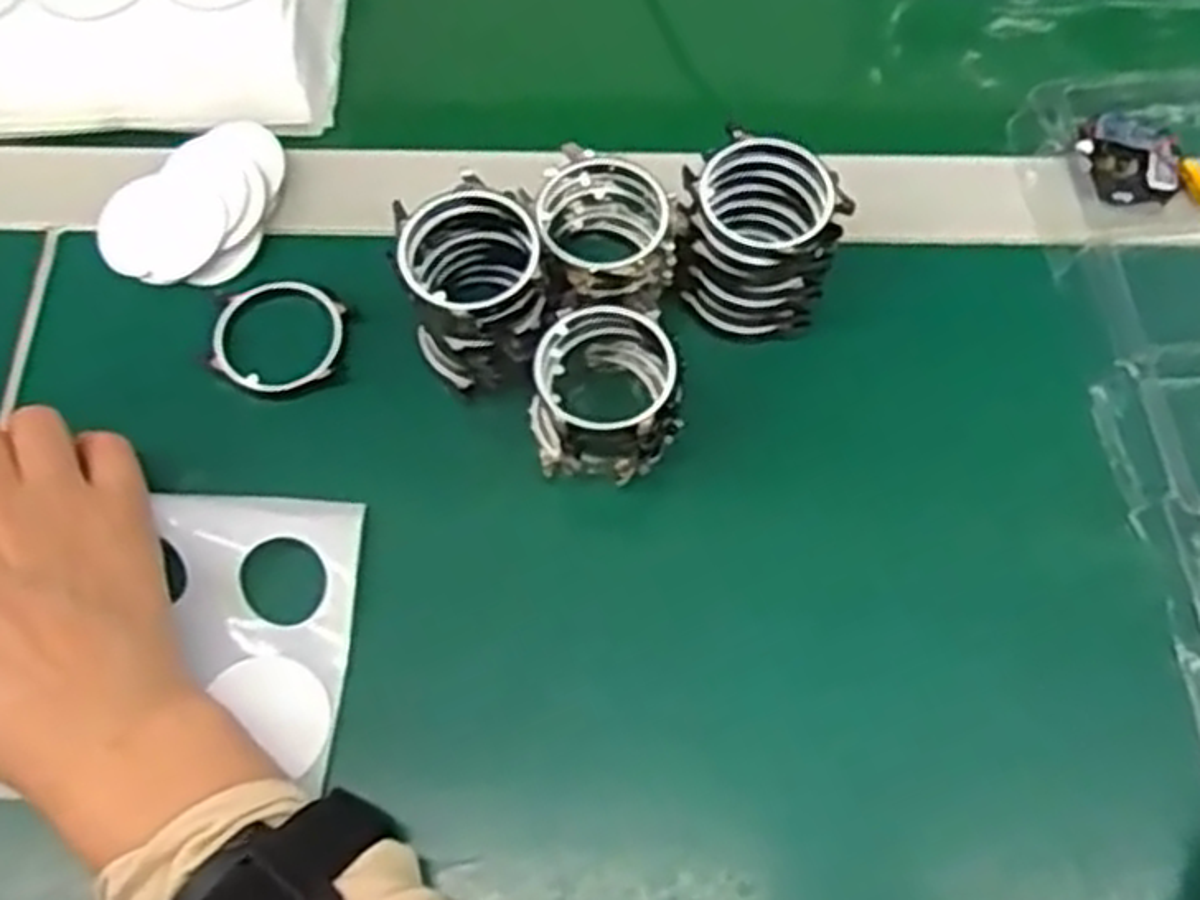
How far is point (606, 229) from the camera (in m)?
0.381
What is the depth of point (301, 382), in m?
0.407
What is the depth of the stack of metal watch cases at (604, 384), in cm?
38.1
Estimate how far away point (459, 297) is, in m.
0.366
